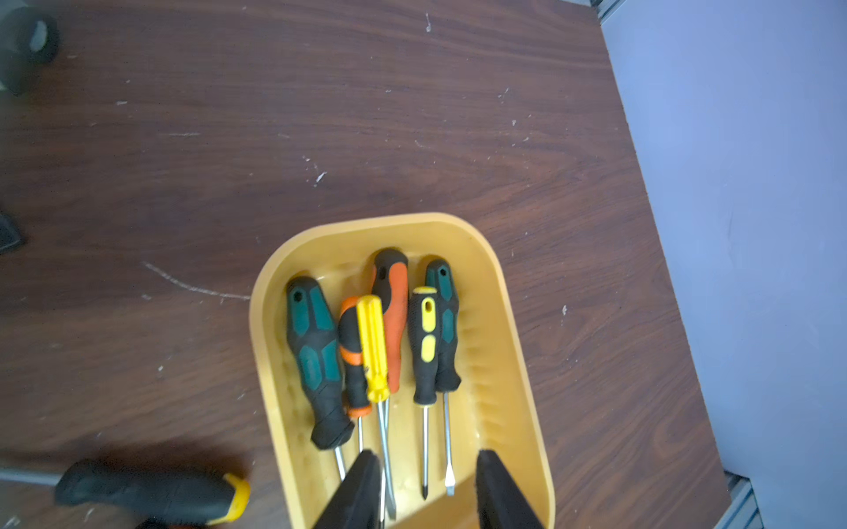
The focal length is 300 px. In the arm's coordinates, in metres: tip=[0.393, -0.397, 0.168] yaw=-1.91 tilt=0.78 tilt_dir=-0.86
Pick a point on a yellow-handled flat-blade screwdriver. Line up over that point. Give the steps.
Yellow-handled flat-blade screwdriver: pixel (369, 307)
Going straight down, the gripper lands at: (345, 396)
Error right in the image ~ 0.008 m
Error up in the image ~ 0.056 m
Image right, in the arm's axes = (cos(yaw), sin(yaw)) = (cos(-1.91), sin(-1.91)) = (-0.333, -0.943)
Image up, in the arm's axes = (-sin(yaw), cos(yaw)) = (0.943, -0.333)
Move = error right * image right + error up * image up = 0.008 * (-0.333, -0.943) + 0.056 * (0.943, -0.333) = (0.050, -0.026) m
New position = tip + move = (0.393, -0.397) + (0.050, -0.026) = (0.443, -0.423) m
Distance to move = sqrt(0.050**2 + (-0.026)**2) = 0.056 m
Lined up before the move (within 0.02 m)? 0.056 >= 0.02, so no
